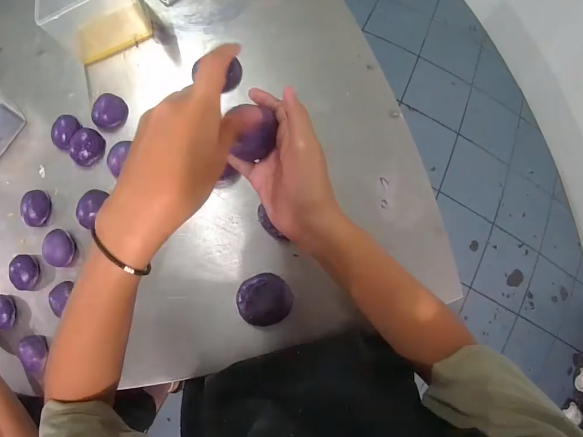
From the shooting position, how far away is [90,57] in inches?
21.04

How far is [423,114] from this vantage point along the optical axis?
5.015 feet

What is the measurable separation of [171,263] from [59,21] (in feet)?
1.829

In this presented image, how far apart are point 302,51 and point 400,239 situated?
0.324 metres

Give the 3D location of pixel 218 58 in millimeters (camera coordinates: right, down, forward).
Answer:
(-49, -113, 234)

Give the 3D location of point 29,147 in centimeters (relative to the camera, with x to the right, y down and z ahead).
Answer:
(-45.8, -12.9, 50.9)

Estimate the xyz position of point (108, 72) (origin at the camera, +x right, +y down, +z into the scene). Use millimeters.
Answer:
(-311, -257, 532)

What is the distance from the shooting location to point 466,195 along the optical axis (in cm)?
145.8

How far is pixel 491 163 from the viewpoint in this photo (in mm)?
1502

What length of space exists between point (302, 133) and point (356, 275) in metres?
0.122

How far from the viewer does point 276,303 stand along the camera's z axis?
1.474ft

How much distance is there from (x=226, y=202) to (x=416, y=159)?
0.919 ft

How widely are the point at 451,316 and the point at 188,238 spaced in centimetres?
36.0

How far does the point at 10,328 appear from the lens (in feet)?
1.457

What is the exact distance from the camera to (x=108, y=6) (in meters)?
0.543

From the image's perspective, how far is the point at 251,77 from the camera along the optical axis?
528mm

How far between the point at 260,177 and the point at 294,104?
7.6 centimetres

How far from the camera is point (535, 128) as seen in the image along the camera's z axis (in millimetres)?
1543
